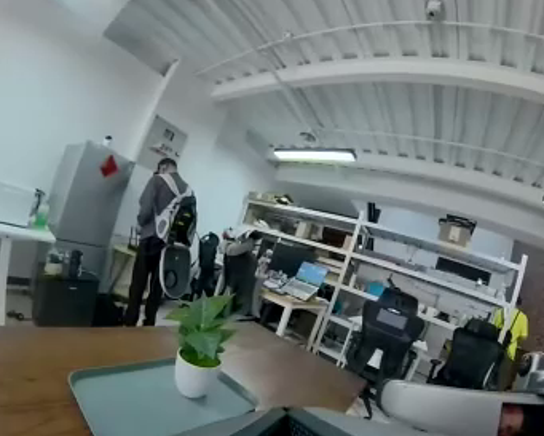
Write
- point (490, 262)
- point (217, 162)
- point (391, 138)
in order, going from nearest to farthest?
1. point (490, 262)
2. point (391, 138)
3. point (217, 162)

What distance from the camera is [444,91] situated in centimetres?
186.2

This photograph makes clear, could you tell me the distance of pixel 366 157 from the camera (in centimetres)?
340.6

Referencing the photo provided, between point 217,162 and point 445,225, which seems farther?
point 217,162

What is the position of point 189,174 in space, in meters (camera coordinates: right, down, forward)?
(-1.037, -0.564, 3.061)

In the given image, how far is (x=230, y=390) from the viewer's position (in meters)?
0.460

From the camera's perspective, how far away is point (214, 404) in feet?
1.285

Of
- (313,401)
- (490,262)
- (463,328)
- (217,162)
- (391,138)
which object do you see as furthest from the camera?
(217,162)

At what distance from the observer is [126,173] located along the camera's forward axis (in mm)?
2121

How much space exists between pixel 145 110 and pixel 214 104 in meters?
0.898

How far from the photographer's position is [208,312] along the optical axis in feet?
1.506

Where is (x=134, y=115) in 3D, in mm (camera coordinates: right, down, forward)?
(-1535, -1217, 2597)

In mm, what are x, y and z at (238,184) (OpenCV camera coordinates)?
(-544, -554, 4032)

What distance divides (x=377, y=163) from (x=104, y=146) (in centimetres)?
318.6

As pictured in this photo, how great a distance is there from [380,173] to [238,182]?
2260mm

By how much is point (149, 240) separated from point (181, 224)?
12.06 inches

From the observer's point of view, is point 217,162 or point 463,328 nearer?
point 463,328

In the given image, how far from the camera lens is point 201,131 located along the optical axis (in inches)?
123.37

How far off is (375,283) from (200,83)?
3.294m

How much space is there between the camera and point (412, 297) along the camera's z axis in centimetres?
159.5

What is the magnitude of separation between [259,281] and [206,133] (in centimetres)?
214.9

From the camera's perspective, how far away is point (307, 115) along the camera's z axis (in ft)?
9.777
